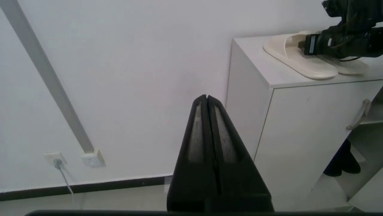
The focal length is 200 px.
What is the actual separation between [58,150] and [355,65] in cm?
89.0

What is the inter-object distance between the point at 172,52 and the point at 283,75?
29.6 cm

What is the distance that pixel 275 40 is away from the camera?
17.45 inches

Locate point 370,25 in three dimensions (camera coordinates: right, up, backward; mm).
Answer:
(270, 126, -293)

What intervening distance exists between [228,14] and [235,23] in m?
0.031

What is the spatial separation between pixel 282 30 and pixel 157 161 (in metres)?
0.640

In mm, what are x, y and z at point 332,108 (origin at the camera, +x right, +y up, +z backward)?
(269, 3, -368)

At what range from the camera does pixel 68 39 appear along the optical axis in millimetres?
482

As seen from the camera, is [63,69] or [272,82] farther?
[63,69]

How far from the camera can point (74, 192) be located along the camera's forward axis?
876mm

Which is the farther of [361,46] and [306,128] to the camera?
[306,128]

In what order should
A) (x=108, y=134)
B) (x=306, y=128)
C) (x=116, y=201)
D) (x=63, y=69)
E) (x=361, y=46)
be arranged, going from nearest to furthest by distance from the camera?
1. (x=361, y=46)
2. (x=306, y=128)
3. (x=63, y=69)
4. (x=108, y=134)
5. (x=116, y=201)

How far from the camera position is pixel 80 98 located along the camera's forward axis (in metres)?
0.585

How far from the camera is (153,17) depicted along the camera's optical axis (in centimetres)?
47.2

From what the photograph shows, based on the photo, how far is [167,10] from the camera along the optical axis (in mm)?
465

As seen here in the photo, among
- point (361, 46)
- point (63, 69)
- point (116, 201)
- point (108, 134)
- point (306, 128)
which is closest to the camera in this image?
point (361, 46)

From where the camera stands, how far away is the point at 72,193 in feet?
2.713

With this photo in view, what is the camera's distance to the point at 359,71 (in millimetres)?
342

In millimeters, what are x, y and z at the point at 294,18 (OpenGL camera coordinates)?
(269, 236, -508)

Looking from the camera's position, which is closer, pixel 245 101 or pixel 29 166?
pixel 245 101

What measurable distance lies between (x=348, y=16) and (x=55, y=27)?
0.589 meters

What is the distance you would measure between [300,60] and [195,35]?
0.259m

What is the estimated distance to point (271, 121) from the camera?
0.364 metres
